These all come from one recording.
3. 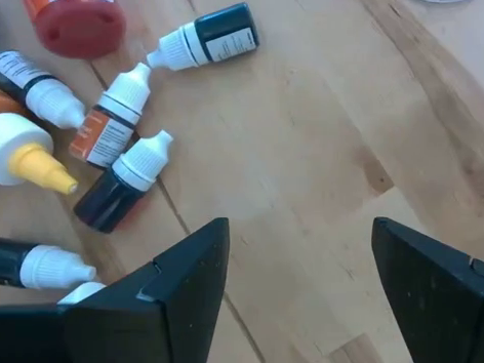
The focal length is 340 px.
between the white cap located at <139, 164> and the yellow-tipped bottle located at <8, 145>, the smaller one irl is the white cap.
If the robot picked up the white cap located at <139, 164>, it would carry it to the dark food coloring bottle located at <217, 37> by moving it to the right in the frame.
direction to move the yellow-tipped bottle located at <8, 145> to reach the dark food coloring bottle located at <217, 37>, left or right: right
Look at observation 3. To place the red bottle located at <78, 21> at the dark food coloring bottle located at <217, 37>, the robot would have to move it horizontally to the right in the image.
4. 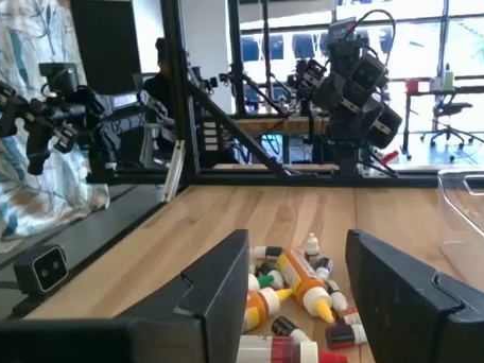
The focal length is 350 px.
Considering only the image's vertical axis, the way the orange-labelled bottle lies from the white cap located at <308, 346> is up.
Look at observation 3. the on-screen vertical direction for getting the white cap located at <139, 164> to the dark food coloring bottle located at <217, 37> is up
